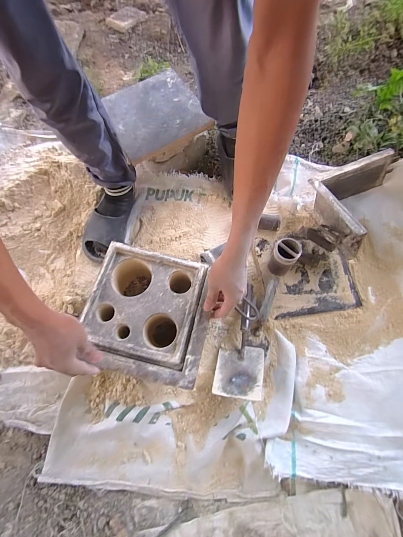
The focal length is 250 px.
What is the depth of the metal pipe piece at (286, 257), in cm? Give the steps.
Endpoints: (283, 237), (283, 275)
Actual span ~ 9.6 cm
Span in pixels = 275 - 237 = 38 px
Distance from the camera = focal length * actual span / span in pixels = 250 * 9.6 / 38 = 63.2 cm
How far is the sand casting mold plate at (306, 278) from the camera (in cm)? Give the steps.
Endpoints: (257, 300), (361, 300)
Actual span ~ 28.6 cm
Span in pixels = 361 - 257 = 104 px
Distance from the camera = focal length * actual span / span in pixels = 250 * 28.6 / 104 = 68.8 cm
